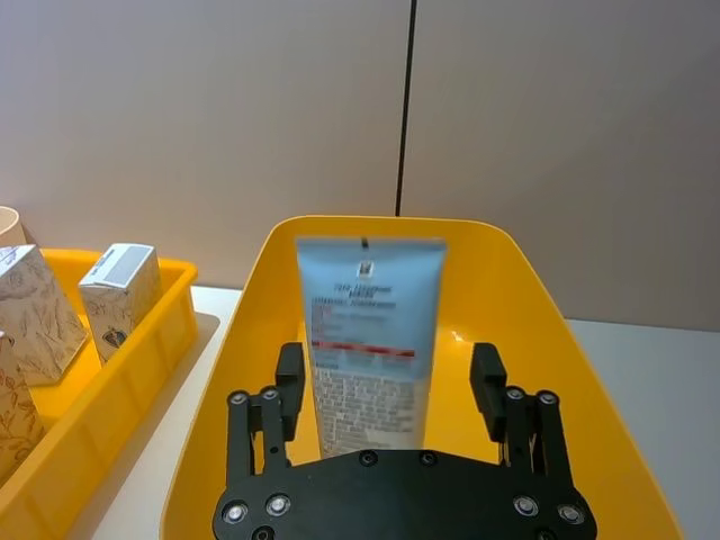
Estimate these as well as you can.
(1) Estimate the distance between the camera and the surface at (504, 249). I need it in cm. Tell me briefly.
Solution: Its depth is about 36.9 centimetres.
(2) What depth does the camera see the surface at (84, 357) at? I need it in cm. Tell me briefly.
Solution: I'd say 38.9 centimetres.
(3) Is the surface at (136, 518) nearer to the point the photo was taken from than the surface at (384, 297)?
Solution: no
(4) is the surface at (114, 290) closer than 43 centimetres to the camera
Solution: yes
(5) Checking: how far is the surface at (567, 243) from my camera right now? I need it in cm. Tell me briefly.
Solution: About 42.3 centimetres from the camera.
